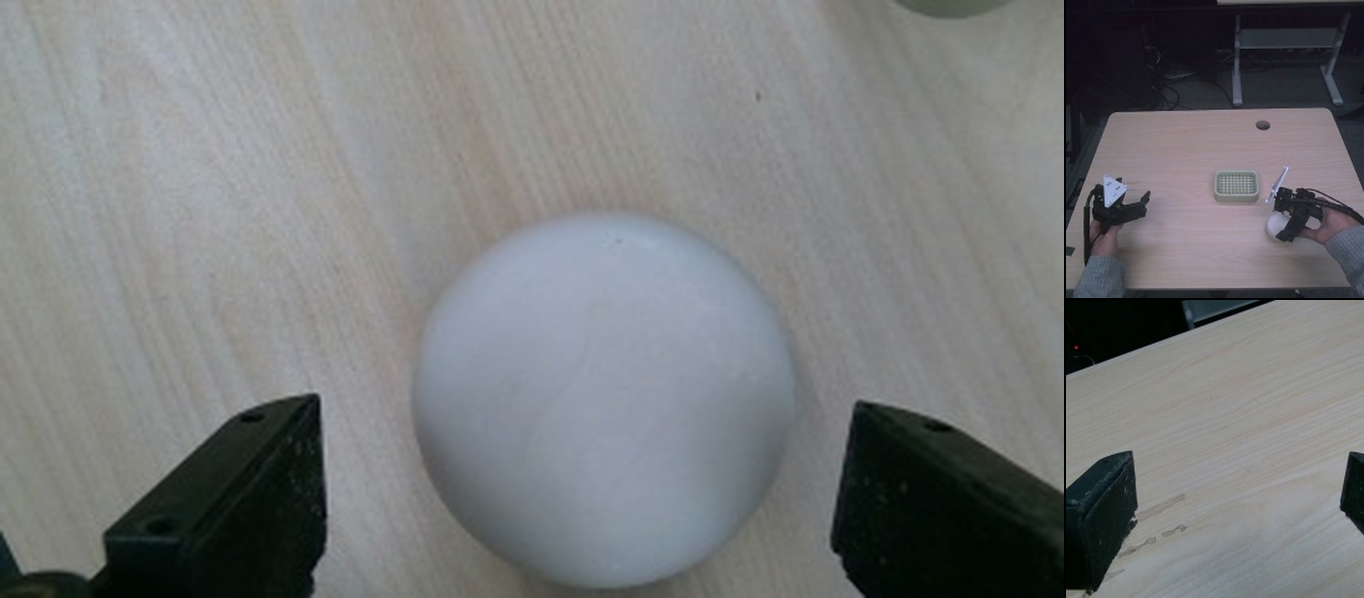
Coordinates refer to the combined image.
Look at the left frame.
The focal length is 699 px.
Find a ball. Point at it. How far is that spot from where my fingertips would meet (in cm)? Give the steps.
Where the fingertips would meet: at (566, 423), depth ≈ 11.2 cm
Ball: at (603, 394), depth ≈ 11.5 cm
Ahead = object depth - fingertip depth = 11.5 - 11.2 = 0.3 cm
Right of the fingertips ≈ 0.6 cm
Down from the fingertips ≈ -0.5 cm
Distance = sqrt(ahead^2 + right^2 + down^2) = sqrt(0.3^2 + 0.6^2 + (-0.5)^2) = 0.8 cm
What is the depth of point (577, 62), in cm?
14.3
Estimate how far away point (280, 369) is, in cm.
15.2
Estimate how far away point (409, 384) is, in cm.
15.1
